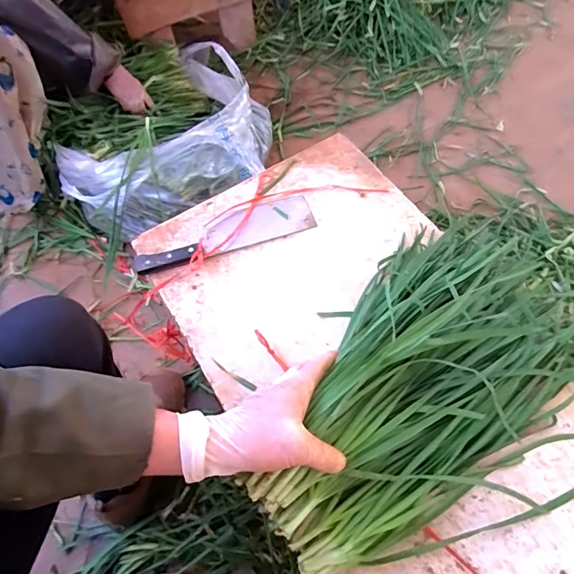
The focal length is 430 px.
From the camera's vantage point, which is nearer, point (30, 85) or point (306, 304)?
point (306, 304)

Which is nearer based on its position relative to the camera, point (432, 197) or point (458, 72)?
point (432, 197)

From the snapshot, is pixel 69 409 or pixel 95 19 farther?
pixel 95 19

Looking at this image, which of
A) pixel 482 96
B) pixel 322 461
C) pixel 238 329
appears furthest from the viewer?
pixel 482 96

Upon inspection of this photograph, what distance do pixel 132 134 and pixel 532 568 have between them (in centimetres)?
105.1

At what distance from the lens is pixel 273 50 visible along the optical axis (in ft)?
4.612

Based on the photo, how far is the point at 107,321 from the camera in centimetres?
98.7

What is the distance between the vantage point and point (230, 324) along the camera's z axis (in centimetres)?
60.2

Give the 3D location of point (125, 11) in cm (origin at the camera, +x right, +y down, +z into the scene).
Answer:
(-42.7, -73.0, 114.9)

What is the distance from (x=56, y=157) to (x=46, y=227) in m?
0.227

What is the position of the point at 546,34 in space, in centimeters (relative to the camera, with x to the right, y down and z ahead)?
(81.1, -78.9, 135.4)

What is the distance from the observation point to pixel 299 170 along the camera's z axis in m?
0.728

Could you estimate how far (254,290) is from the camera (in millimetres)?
627

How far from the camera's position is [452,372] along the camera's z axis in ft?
1.613

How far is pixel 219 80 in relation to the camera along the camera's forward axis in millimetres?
1191

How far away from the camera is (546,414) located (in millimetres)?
512

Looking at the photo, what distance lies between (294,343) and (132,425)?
26.3 cm

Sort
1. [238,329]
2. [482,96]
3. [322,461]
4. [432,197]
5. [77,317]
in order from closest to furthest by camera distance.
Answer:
[322,461] < [77,317] < [238,329] < [432,197] < [482,96]

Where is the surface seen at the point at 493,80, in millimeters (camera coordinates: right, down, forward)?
(611, -609, 1279)

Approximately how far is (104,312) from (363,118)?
881mm

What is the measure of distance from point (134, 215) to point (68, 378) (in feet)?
2.163

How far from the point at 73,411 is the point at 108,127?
34.66 inches

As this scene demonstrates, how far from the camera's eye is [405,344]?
1.491ft
